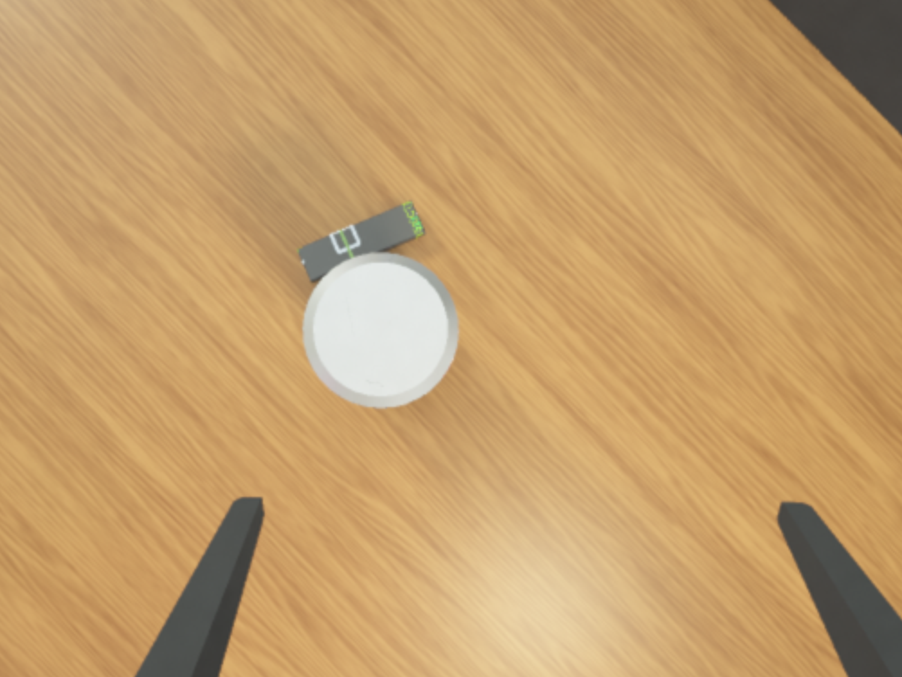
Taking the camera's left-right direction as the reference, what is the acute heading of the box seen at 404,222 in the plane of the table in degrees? 24
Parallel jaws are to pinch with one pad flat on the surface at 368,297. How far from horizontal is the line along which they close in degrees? 90
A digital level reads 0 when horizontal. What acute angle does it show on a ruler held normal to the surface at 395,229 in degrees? 90
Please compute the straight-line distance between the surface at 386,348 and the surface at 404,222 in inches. 6
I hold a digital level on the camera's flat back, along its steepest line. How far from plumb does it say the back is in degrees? 85
